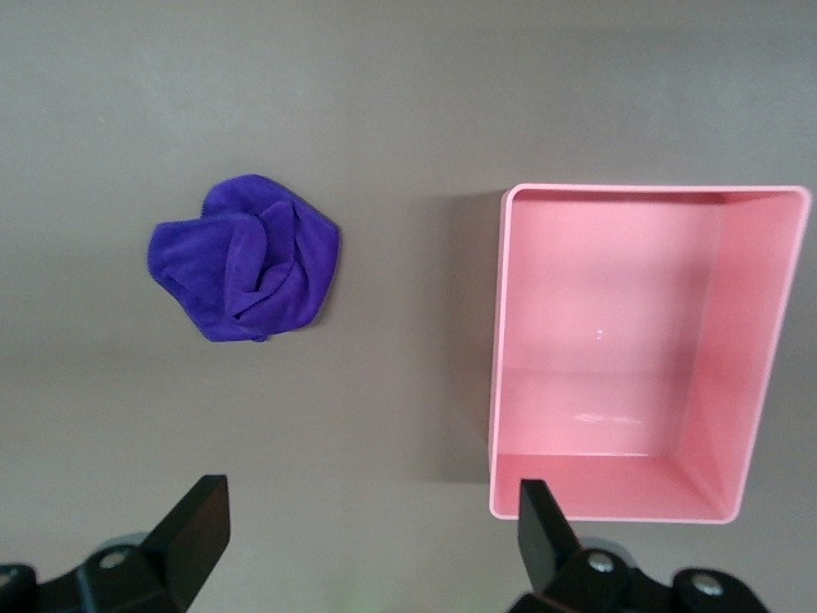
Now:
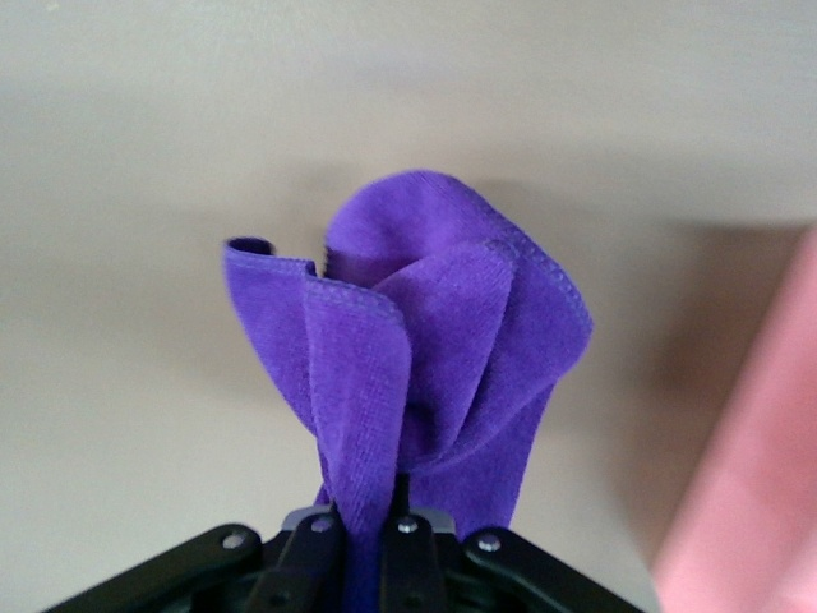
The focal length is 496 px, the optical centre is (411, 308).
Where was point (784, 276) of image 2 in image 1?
[496, 222]
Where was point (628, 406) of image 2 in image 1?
[434, 314]
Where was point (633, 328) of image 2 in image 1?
[423, 262]
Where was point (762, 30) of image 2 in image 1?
[441, 99]
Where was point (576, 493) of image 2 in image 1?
[419, 381]
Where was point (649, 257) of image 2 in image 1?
[420, 219]
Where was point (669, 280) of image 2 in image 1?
[434, 231]
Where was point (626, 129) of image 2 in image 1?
[389, 152]
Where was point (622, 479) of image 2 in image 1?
[445, 367]
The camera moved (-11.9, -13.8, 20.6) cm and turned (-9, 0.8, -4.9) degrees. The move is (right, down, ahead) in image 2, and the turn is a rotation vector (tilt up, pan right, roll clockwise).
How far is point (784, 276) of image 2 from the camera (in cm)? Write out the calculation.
Match in image 1: (496, 222)
Lens distortion: small
Corrected for the turn = (496, 222) rotated by (9, -0.8, 4.9) degrees = (503, 147)
Shift in x = 503 − 784 = -281 px
Pixels from centre = 503 − 411 = 92 px
Depth = (focal length × move right − pixels from centre × move ahead) ÷ shift = (496 × (-11.9) − 92 × 20.6) ÷ (-281) = (-5902.4 − 1895.2) ÷ (-281) = -7797.6 ÷ (-281) = 27.7 cm
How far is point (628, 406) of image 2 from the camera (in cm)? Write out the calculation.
Match in image 1: (434, 314)
Lens distortion: small
Corrected for the turn = (434, 314) rotated by (9, -0.8, 4.9) degrees = (430, 237)
Shift in x = 430 − 628 = -198 px
Pixels from centre = 430 − 411 = 19 px
Depth = (focal length × move right − pixels from centre × move ahead) ÷ shift = (496 × (-11.9) − 19 × 20.6) ÷ (-198) = (-5902.4 − 391.4) ÷ (-198) = -6293.8 ÷ (-198) = 31.8 cm
